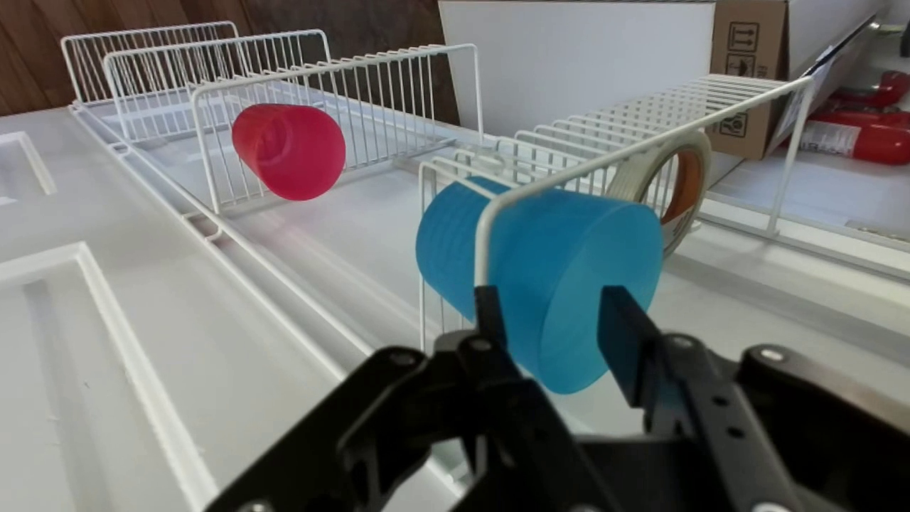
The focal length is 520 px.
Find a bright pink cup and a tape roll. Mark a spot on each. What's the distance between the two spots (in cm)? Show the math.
Bright pink cup: at (286, 136), depth ≈ 43.6 cm
Tape roll: at (680, 185), depth ≈ 36.7 cm
Difference across the image ≈ 30.5 cm
Depth difference = 43.6 - 36.7 = 6.9 cm
Distance = √(difference across the image² + depth difference²) = √(30.5² + 6.9²) = 31.3 cm
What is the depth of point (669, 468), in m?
0.088
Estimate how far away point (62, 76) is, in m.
0.987
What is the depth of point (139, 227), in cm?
48.4
